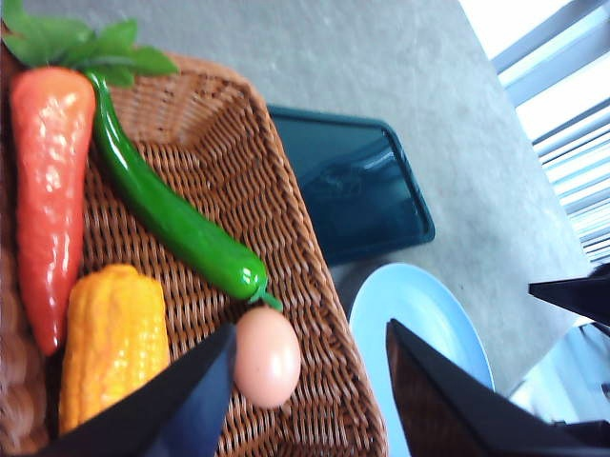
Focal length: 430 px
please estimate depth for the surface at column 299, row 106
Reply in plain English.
Looks like 45.6 cm.
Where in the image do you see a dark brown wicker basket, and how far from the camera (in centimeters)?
column 315, row 285, 29.4 cm
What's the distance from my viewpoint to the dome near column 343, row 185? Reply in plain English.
I don't see the dome anywhere in the frame.
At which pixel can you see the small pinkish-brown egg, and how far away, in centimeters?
column 267, row 358, 25.4 cm
